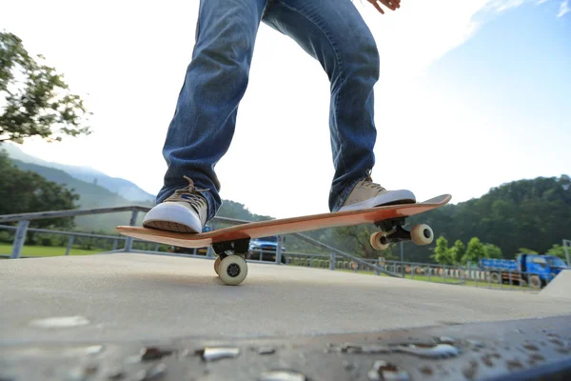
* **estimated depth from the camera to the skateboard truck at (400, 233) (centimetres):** 94.5
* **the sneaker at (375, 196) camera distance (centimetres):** 92.3
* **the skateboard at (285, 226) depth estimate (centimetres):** 84.7
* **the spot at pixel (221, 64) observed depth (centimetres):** 82.8
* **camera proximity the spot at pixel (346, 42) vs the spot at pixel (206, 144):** spot at pixel (206, 144)
